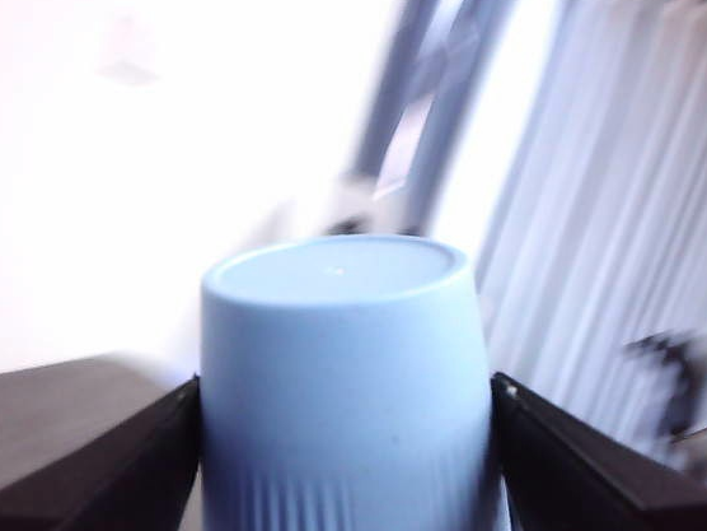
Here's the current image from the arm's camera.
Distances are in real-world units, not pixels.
distance from pixel (448,373) to pixel (335,208) is roughly 4.2 feet
Seen from the camera, pixel (335,208) lies at a depth of 4.5 feet.
The distance of pixel (262,80) from the pale blue ribbed cup at (345,391) is about 3.3 feet.
